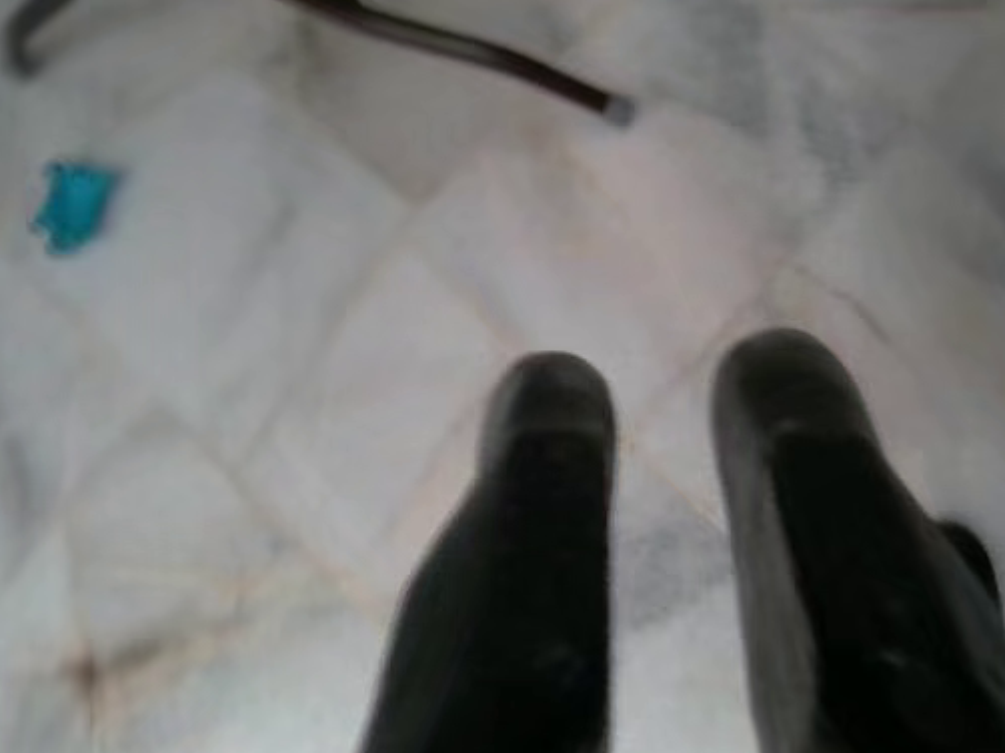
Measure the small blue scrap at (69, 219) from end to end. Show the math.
True span ≈ 9.5 cm
Opposite edges: (60, 254), (86, 162)
Span in the image = √((86 − 60)² + (254 − 162)²) = 96 px
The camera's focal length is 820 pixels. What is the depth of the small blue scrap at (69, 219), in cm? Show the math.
Distance = focal length × true span ÷ span in the image = 820 × 9.5 ÷ 96 = 81.1 cm
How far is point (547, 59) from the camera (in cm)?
69.2
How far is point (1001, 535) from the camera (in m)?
0.586
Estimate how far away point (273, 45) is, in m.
0.774
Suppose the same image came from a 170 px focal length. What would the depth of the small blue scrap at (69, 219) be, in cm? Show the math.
Distance = focal length × true span ÷ span in the image = 170 × 9.5 ÷ 96 = 16.8 cm
